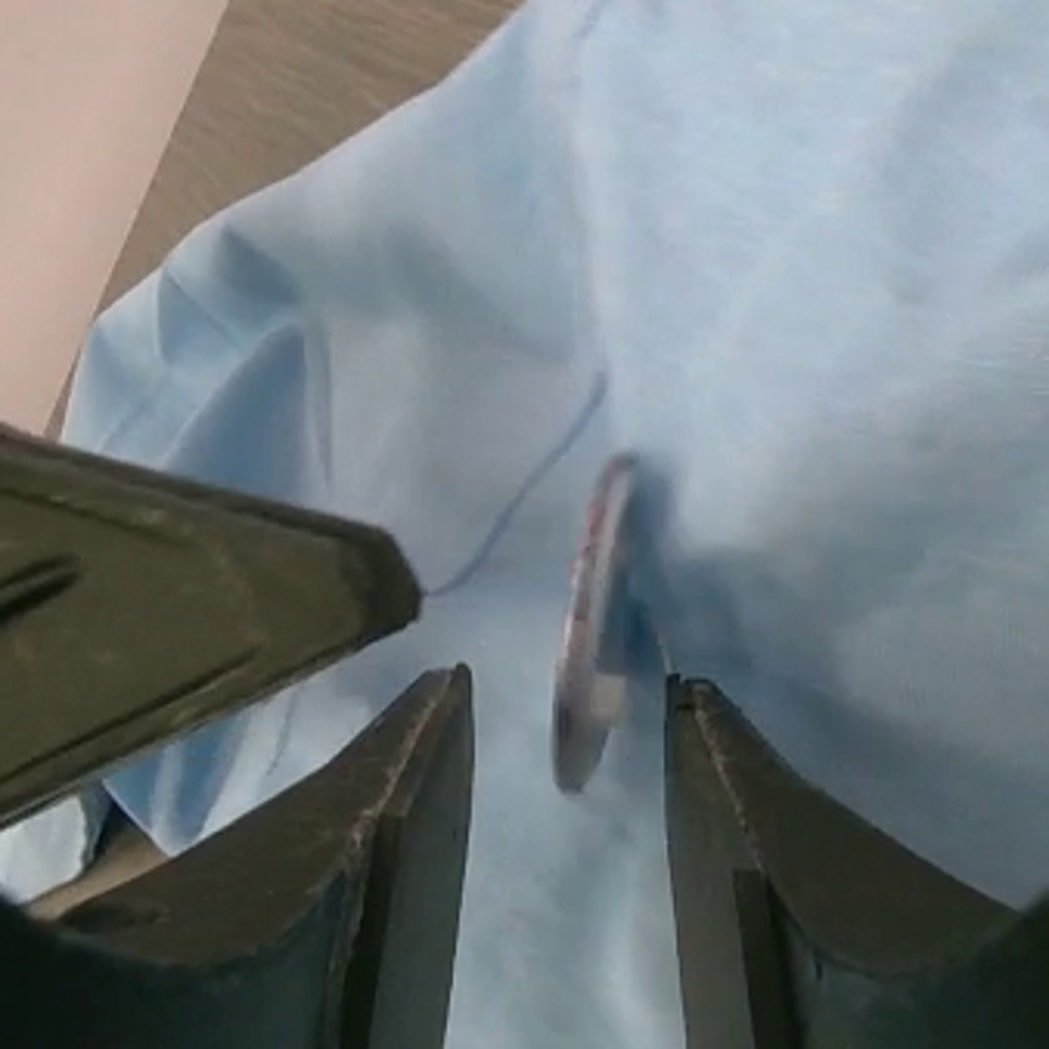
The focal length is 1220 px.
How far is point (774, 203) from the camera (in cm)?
14.4
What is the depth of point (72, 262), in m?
0.450
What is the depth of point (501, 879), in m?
0.176
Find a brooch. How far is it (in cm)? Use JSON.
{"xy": [591, 628], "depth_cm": 15.6}
